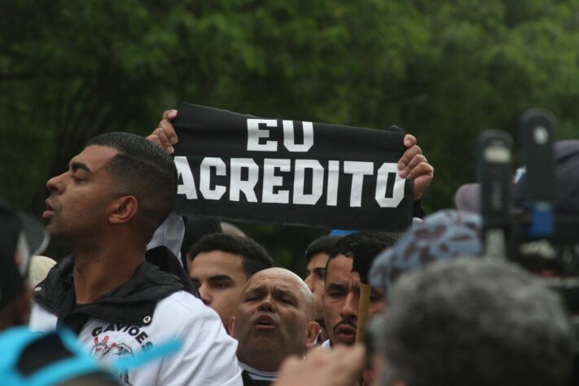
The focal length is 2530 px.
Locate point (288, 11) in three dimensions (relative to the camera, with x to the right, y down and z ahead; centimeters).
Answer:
(-1, -222, 3105)

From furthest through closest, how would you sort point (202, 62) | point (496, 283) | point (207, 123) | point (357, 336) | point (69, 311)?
point (202, 62) → point (207, 123) → point (69, 311) → point (357, 336) → point (496, 283)

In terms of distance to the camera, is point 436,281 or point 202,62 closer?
point 436,281

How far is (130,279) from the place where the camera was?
387 inches

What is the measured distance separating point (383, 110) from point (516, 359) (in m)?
35.8

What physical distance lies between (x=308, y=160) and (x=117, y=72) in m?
18.6

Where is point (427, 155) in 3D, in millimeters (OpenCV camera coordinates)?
(2188, -589, 40250)

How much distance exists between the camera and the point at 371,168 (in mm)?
11750

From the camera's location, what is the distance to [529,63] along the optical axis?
39.4 m

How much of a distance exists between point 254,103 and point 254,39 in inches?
59.3

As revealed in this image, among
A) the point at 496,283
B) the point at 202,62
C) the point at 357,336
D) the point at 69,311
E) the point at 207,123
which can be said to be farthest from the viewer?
the point at 202,62

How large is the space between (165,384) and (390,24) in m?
26.8

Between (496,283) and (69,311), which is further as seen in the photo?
(69,311)

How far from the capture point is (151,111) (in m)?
31.7

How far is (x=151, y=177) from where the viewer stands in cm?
1028

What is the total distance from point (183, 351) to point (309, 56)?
2280 cm

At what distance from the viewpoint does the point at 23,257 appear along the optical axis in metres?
6.00

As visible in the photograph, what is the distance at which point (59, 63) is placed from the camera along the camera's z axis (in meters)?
31.3

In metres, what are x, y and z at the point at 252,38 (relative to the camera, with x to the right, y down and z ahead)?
(-0.45, -1.87, 30.75)

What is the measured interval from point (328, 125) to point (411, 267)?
664 cm

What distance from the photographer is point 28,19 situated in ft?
103

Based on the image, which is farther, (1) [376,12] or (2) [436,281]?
(1) [376,12]

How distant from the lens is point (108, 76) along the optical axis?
31.3 m
